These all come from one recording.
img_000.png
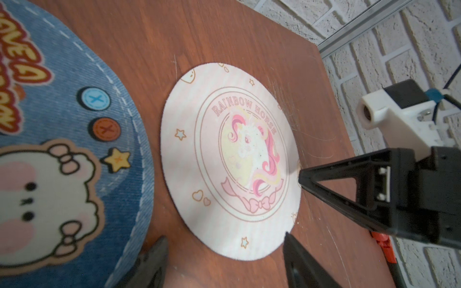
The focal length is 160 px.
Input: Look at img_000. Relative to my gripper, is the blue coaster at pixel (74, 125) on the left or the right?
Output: Left!
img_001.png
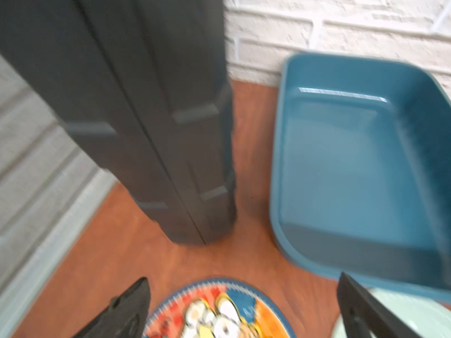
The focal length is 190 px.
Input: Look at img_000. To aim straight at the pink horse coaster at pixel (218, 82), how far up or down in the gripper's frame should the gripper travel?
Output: That's 6.9 cm up, gripper frame.
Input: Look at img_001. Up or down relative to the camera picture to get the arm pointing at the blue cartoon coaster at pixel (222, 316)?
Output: Needs to go down.
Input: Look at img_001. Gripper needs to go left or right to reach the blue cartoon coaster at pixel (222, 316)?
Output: Easy: left.
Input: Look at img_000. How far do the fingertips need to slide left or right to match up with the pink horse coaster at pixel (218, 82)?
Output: 0.8 cm left, more or less.
